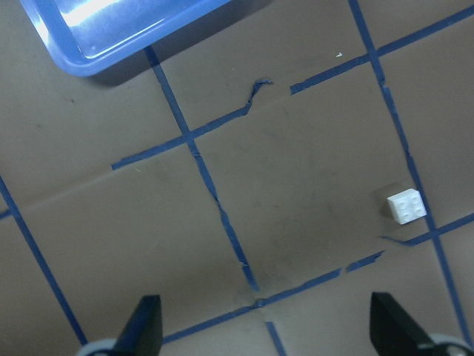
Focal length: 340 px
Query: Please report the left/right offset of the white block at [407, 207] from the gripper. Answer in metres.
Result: Roughly 0.189 m to the right.
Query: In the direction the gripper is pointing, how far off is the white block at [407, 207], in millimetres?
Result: Around 252 mm forward.
